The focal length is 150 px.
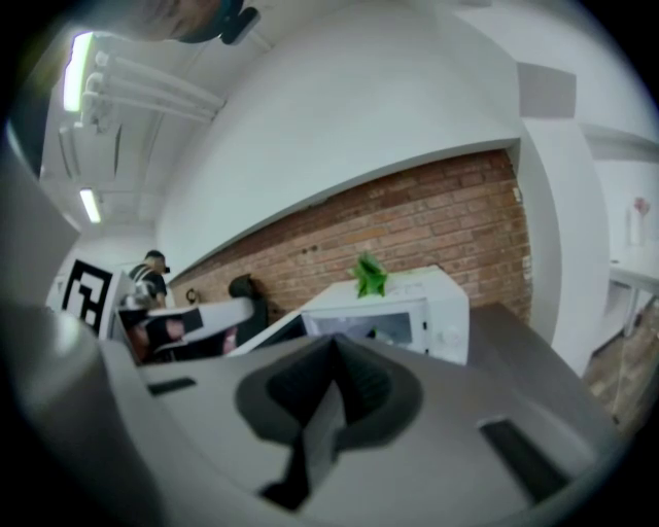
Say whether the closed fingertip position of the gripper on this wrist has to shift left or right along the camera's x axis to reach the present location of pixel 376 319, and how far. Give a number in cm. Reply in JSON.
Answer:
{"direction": "right", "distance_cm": 18.6}

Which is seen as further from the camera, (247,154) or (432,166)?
(247,154)

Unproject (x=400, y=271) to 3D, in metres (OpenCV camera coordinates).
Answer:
(0.319, 0.055, 0.677)

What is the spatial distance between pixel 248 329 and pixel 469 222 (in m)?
1.375

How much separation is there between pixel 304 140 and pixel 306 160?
110mm

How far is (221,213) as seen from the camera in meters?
0.962

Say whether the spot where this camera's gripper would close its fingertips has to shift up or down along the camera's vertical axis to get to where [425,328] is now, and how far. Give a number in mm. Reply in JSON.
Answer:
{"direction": "down", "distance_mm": 108}

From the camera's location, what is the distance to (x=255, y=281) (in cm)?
112.4

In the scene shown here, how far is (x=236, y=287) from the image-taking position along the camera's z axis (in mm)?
1004

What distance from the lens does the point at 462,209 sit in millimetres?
522

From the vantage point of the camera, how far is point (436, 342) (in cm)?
29.0

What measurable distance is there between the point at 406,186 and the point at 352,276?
0.496 metres

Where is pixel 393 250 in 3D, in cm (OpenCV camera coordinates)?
(28.8, -4.0, 67.8)

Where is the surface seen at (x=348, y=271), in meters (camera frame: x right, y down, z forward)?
(0.091, 0.061, 0.786)

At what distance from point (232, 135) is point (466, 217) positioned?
154.1 centimetres

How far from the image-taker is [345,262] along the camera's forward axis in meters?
0.788

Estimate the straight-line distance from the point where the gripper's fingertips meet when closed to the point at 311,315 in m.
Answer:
0.355

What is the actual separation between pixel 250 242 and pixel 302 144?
78.0 cm

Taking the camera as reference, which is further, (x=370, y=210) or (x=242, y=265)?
(x=242, y=265)

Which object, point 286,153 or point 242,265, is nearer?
point 286,153

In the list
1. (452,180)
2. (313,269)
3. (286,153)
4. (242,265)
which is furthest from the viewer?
(242,265)

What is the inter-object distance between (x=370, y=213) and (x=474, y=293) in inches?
23.85

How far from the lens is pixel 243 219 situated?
86.4 centimetres

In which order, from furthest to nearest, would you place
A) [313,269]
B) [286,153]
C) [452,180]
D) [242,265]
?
[242,265] → [313,269] → [286,153] → [452,180]

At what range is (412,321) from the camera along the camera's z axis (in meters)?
0.328

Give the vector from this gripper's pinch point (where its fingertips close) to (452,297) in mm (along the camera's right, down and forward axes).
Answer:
(258, 27, 160)

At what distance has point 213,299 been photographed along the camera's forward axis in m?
1.557
